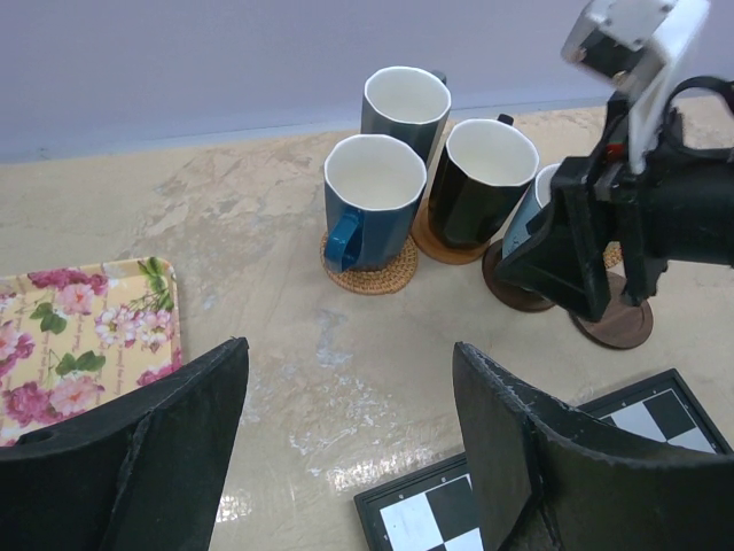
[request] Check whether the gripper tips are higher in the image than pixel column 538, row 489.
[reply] yes
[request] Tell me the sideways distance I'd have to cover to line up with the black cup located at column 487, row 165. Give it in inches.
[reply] 4.4 in to the right
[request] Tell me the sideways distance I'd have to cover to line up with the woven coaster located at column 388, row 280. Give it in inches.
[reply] 0.9 in to the right
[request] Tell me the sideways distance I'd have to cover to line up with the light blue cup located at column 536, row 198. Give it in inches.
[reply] 5.6 in to the right
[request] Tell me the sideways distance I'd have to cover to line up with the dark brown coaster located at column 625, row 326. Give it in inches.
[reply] 10.3 in to the right
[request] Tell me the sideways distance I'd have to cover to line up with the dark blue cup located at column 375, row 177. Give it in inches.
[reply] 0.4 in to the right
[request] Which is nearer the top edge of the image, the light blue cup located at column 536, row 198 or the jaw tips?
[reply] the light blue cup located at column 536, row 198
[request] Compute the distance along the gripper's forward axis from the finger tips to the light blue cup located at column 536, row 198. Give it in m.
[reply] 0.212 m
